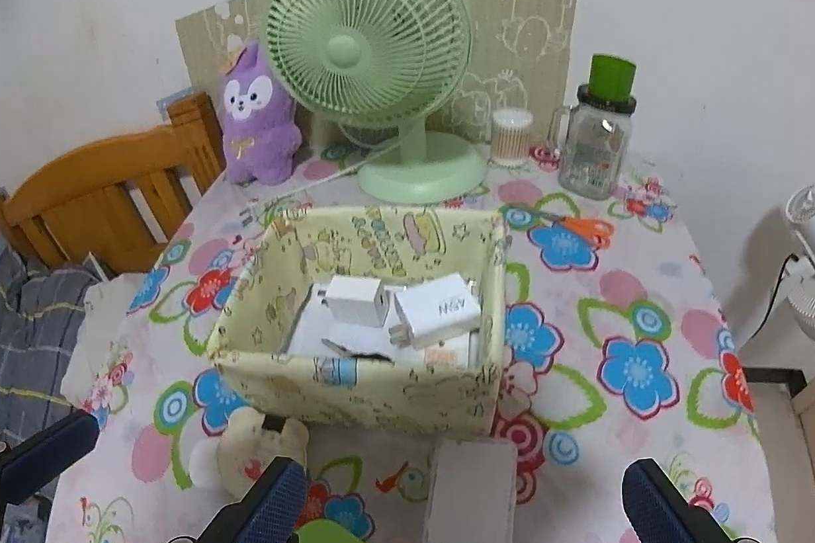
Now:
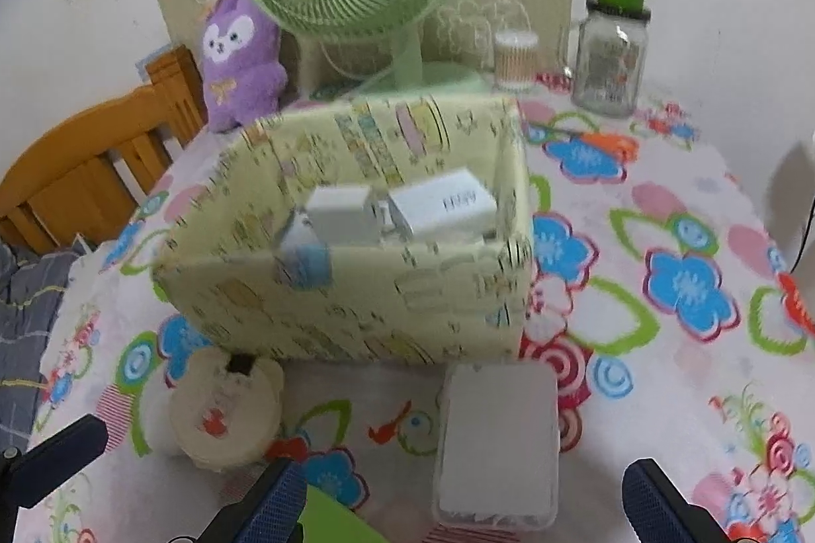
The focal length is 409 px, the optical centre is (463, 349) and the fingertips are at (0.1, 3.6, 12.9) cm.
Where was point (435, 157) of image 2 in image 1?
[433, 256]
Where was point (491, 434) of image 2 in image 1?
[466, 491]
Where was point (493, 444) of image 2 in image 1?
[468, 498]
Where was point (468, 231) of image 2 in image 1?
[458, 329]
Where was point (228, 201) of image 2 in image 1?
[262, 288]
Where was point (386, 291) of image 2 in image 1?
[395, 392]
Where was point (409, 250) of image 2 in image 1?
[413, 369]
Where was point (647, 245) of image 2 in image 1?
[607, 333]
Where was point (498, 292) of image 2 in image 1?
[475, 396]
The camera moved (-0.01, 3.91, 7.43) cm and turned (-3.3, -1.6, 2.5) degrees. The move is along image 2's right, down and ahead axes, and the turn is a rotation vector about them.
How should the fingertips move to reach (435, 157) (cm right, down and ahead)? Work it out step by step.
In image 1: (433, 256)
Lens distortion: too large to triangulate
Depth by eye ~ 27.0 cm
Right of the camera ~ -2.0 cm
Down from the camera ~ -13.8 cm
Offset = (right, down, depth) - fingertips = (-2.0, -13.8, 27.0) - (0.1, 3.6, 12.9) = (-2.1, -17.4, 14.1) cm
If I closed now, would that point be between the fingertips? no
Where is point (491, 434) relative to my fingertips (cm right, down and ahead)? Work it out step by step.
In image 1: (466, 491)
Lens distortion: too large to triangulate
Depth by eye ~ 19.2 cm
Right of the camera = (x - centre x) * depth / focal length = (491 - 463) * 19.2 / 409 = 1.3 cm
Down from the camera = (y - centre y) * depth / focal length = (434 - 349) * 19.2 / 409 = 4.0 cm
Offset = (right, down, depth) - fingertips = (1.3, 4.0, 19.2) - (0.1, 3.6, 12.9) = (1.2, 0.4, 6.3) cm
If I closed now, would that point be between the fingertips? no
